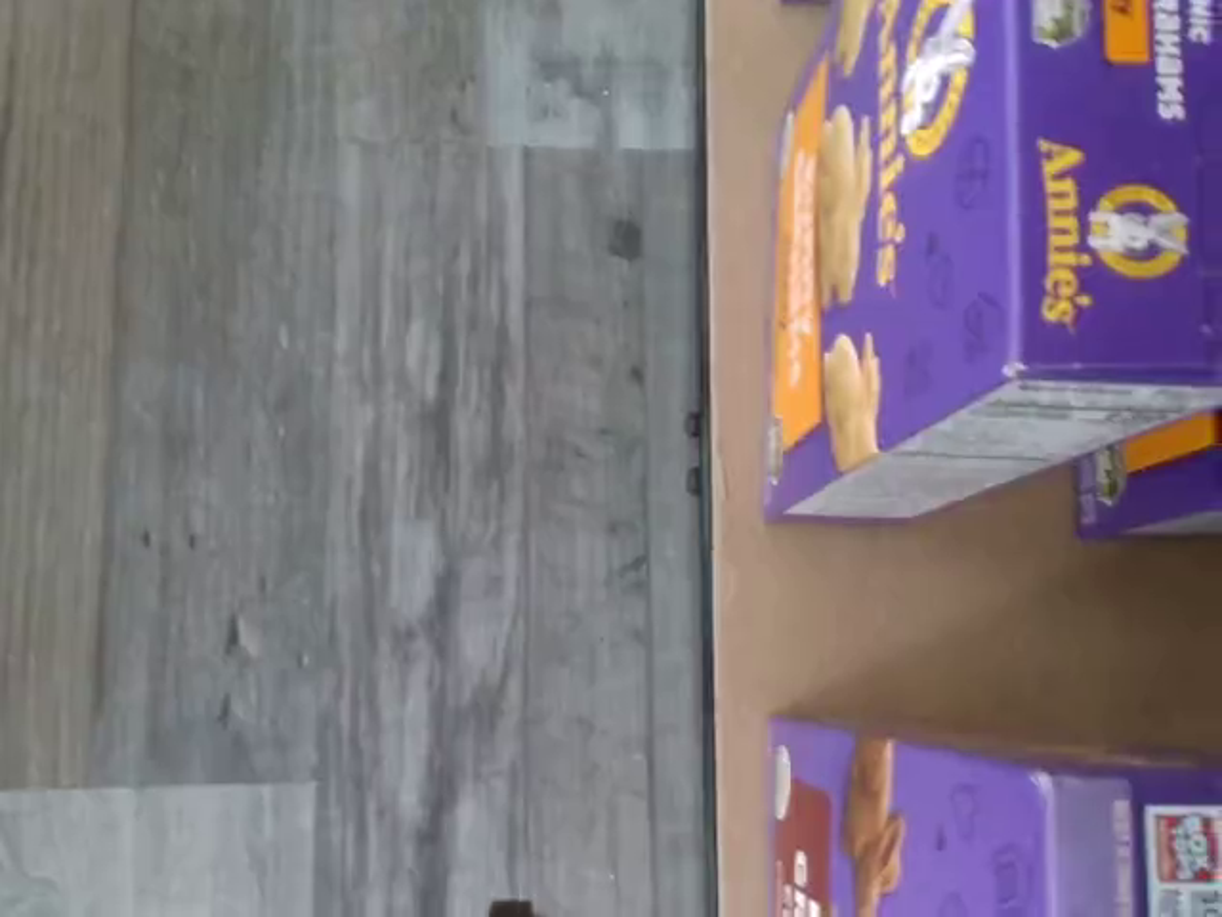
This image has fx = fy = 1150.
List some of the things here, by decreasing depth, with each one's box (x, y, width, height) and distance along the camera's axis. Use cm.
1. purple cracker box: [1077, 413, 145, 126], 33.2 cm
2. purple cracker box: [769, 720, 453, 197], 26.1 cm
3. purple cracker box: [766, 0, 456, 520], 19.2 cm

